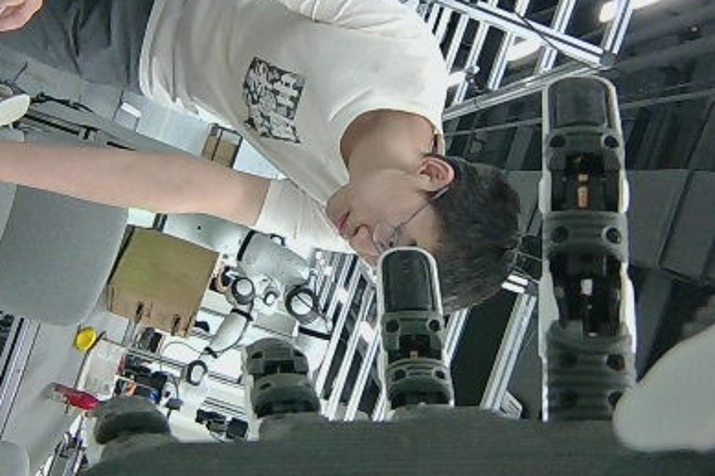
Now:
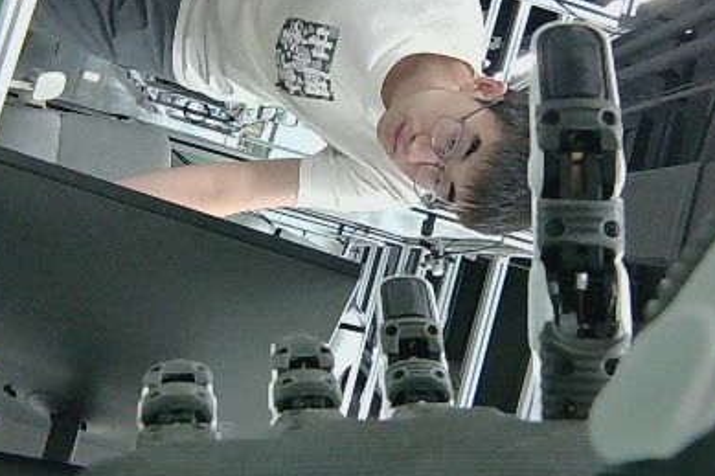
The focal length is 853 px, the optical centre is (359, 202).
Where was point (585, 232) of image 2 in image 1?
moved
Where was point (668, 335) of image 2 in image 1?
on the gripper
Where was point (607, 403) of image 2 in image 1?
on the gripper
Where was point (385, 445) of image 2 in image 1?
on the gripper
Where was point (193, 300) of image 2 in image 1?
out of view
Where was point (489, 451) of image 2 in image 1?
on the gripper
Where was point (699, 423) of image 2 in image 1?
on the gripper
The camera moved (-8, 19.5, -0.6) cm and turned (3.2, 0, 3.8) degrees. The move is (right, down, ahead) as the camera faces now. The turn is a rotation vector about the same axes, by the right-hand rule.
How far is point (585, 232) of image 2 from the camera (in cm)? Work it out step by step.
Match in image 1: it moved, so can't triangulate
Estimated depth ≈ 18.5 cm
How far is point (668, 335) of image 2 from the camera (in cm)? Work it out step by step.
Match in image 1: it moves with the camera, so can't triangulate
Estimated depth ≈ 9.2 cm
